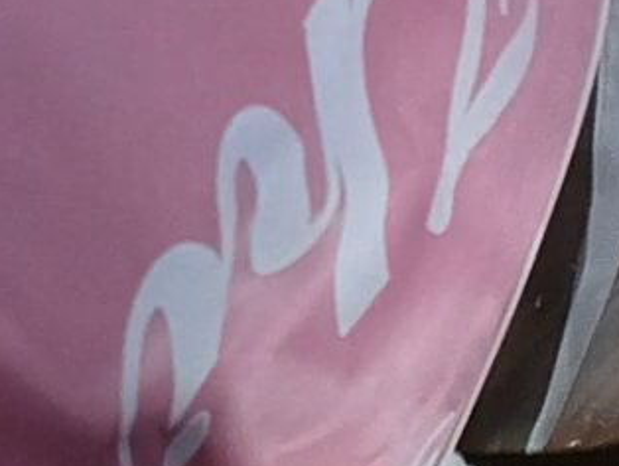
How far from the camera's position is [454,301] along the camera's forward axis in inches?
5.90

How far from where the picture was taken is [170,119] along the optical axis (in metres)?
0.091

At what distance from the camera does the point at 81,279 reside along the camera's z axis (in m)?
0.088

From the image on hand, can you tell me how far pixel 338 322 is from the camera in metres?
0.123

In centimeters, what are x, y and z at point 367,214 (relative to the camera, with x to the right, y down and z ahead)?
(1.1, -0.3, 12.3)

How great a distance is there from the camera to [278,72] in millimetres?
102

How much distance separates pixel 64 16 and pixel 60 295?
37mm

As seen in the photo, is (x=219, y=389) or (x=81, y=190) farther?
(x=219, y=389)

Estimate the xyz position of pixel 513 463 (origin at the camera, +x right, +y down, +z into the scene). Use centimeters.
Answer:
(4.8, 5.4, 14.5)

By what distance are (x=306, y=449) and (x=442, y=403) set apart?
44 mm

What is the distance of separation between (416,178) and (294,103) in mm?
37

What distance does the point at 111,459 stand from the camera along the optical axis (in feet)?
0.314

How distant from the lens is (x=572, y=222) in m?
0.194

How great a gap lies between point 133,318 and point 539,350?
137 mm

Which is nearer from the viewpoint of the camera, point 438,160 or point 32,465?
point 32,465

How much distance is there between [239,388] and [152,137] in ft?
0.150

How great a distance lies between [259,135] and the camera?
0.102 m

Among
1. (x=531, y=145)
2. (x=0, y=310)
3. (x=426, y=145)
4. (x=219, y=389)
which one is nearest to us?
(x=0, y=310)

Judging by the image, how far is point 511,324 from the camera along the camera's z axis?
6.93 inches

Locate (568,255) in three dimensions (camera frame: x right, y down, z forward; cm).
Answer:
(8.0, 0.8, 19.4)

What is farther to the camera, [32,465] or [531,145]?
[531,145]

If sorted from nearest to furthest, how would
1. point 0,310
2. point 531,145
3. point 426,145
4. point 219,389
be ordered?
1. point 0,310
2. point 219,389
3. point 426,145
4. point 531,145
